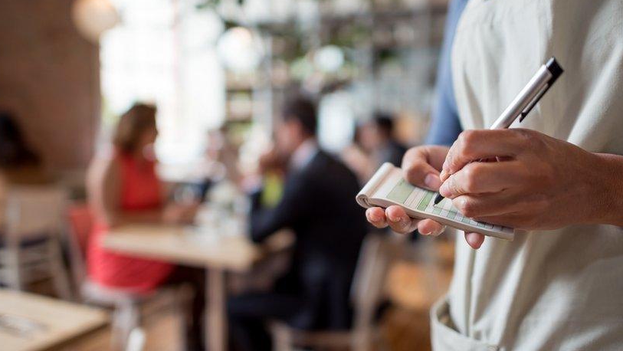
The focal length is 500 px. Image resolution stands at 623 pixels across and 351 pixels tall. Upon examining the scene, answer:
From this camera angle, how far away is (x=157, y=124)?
10.5 ft

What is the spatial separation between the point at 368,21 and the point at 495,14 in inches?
256

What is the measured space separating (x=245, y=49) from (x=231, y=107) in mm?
3292

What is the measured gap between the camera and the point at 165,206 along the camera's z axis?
11.2 ft

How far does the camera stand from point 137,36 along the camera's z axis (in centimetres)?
681

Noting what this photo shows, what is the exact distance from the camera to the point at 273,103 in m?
7.45

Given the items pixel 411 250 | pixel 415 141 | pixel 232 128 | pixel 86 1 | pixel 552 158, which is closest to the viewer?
pixel 552 158

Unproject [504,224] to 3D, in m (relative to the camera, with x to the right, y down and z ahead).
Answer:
(0.23, 0.06, 0.59)

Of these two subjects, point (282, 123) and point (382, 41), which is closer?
point (282, 123)

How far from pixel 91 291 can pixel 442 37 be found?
222 inches

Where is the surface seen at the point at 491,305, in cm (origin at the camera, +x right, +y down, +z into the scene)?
(27, 19, 74)

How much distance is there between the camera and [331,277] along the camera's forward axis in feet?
8.04

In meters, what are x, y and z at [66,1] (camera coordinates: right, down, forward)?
(-2.71, -1.93, 5.63)

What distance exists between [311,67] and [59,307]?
424 centimetres

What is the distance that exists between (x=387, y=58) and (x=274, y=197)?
13.8 ft

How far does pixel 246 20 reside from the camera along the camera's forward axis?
4.18m

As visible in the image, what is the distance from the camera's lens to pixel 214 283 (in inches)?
105

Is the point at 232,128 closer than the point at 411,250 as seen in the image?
No

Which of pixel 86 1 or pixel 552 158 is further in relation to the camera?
pixel 86 1

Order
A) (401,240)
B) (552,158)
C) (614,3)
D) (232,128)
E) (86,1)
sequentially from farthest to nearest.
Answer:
(232,128)
(86,1)
(401,240)
(614,3)
(552,158)

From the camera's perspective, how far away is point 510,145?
0.52 m

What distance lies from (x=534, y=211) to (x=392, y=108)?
689cm

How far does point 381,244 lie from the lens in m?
2.25
